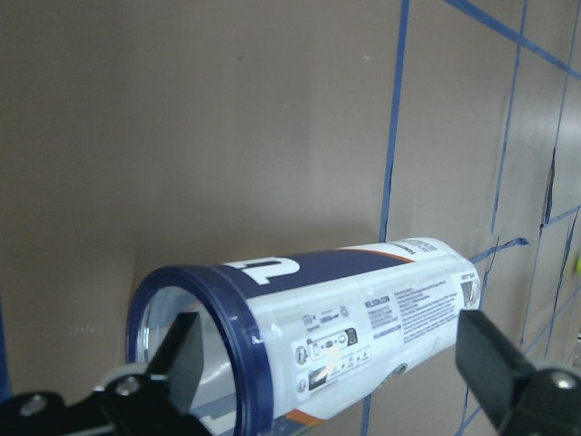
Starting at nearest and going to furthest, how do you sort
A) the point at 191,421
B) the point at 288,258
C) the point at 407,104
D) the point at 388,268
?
the point at 191,421 → the point at 288,258 → the point at 388,268 → the point at 407,104

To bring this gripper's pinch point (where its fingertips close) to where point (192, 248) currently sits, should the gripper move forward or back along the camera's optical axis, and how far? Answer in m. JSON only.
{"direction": "forward", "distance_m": 0.031}

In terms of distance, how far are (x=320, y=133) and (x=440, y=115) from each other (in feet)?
0.49

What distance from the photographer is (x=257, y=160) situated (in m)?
0.21

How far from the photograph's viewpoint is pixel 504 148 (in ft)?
1.55

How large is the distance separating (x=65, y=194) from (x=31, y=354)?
5.8cm

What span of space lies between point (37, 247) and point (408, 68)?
0.25 metres

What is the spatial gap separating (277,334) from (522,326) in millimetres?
691

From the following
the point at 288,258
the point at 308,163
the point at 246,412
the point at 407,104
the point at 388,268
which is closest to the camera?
the point at 246,412

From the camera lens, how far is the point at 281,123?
0.713ft

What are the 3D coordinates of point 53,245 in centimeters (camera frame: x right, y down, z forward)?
(-8.5, 1.0, 14.8)

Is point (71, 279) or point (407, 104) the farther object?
point (407, 104)

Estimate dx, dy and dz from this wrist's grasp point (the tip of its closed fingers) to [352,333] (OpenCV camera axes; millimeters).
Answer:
(10, 7, 6)

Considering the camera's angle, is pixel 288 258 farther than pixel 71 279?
Yes

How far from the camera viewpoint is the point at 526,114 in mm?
510

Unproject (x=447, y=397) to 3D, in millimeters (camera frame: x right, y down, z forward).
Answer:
(171, 207, 485)

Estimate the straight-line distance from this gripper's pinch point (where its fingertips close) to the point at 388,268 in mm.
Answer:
61

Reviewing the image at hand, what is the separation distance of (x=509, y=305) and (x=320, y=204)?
1.581 ft

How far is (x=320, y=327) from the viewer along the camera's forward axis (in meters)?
0.15

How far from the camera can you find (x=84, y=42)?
0.14 meters

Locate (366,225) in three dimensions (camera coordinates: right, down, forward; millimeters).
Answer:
(47, 6, 293)

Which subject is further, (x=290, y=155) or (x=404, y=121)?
(x=404, y=121)

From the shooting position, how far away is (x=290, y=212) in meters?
0.23

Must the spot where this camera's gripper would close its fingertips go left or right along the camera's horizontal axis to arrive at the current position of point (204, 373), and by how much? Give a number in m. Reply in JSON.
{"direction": "left", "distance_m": 0.050}

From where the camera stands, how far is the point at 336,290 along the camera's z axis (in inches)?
6.74

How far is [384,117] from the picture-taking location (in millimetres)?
286

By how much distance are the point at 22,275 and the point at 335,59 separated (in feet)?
0.60
